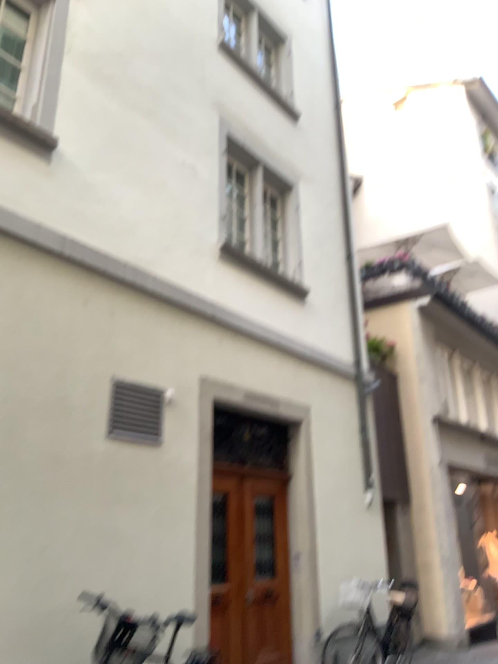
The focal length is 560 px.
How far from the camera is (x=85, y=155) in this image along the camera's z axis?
16.3ft

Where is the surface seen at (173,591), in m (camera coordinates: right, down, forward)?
(-0.63, 2.17, 4.66)

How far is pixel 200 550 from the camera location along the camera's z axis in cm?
497

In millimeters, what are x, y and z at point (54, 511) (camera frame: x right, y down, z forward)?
(-1373, 1269, 3936)

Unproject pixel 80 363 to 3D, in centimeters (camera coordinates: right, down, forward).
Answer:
(-134, 26, 442)

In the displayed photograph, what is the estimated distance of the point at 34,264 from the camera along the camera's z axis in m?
4.27

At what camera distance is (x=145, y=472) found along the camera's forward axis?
15.3ft

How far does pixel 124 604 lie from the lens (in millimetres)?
4211

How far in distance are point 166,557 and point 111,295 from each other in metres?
2.25

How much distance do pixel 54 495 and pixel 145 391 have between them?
121 cm

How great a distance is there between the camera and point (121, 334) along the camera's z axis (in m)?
4.82

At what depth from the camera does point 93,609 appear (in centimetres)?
394

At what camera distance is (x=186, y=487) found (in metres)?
4.99

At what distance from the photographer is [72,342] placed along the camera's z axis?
440 centimetres
